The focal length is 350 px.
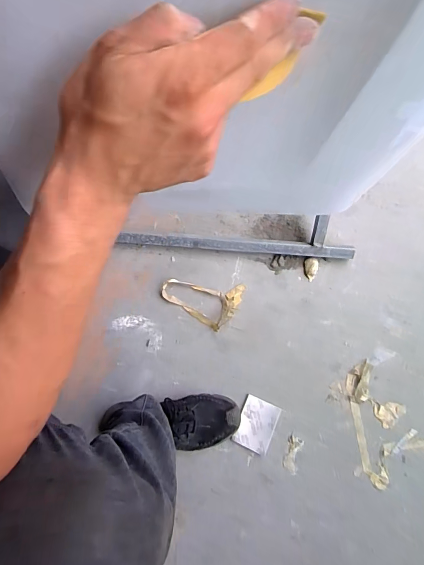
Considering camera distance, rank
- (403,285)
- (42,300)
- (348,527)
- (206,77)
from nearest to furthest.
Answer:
(206,77) → (42,300) → (348,527) → (403,285)

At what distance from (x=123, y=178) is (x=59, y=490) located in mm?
249

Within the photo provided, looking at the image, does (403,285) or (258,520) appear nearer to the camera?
(258,520)

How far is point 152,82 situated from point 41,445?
0.320 meters

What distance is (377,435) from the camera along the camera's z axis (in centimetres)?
76.9

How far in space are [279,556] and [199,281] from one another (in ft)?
1.864

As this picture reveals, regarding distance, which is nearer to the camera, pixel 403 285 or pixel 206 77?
pixel 206 77

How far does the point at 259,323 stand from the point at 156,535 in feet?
1.807

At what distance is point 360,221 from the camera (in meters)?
0.871

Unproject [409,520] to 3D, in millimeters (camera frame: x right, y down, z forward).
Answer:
(376, 455, 715)

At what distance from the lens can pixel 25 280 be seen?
0.759 feet

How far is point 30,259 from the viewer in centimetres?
22.7

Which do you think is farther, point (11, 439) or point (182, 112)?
point (11, 439)

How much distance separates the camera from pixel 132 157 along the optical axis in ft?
0.694

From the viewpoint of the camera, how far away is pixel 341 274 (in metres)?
0.841

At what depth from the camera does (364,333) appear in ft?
2.663

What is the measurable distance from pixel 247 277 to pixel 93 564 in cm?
64.8

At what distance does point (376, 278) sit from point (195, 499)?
617mm

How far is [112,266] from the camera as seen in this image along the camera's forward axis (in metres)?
0.825

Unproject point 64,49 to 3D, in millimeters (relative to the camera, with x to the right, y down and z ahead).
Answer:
(-103, -162, 237)

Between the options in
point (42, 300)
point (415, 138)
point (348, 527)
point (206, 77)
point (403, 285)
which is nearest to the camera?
point (206, 77)

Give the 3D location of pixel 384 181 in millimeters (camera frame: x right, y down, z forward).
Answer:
(421, -248, 886)

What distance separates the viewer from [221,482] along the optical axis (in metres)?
0.732
